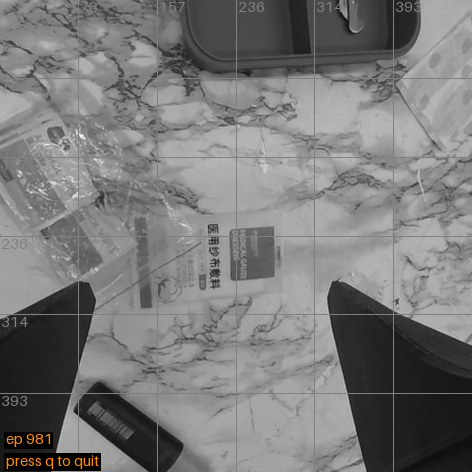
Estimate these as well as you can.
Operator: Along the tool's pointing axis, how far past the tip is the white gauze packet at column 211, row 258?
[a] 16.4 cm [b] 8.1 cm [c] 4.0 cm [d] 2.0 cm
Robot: b
